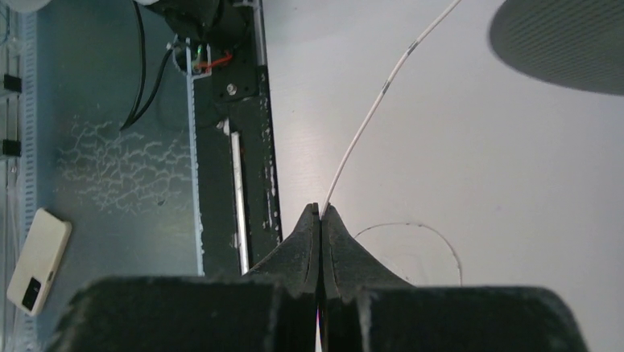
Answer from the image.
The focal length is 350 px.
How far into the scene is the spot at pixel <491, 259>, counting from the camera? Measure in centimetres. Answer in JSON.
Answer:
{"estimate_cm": 36.5}
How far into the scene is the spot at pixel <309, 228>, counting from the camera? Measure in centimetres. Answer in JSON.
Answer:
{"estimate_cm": 11.2}
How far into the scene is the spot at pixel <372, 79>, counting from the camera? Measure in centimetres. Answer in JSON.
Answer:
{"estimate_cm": 42.7}
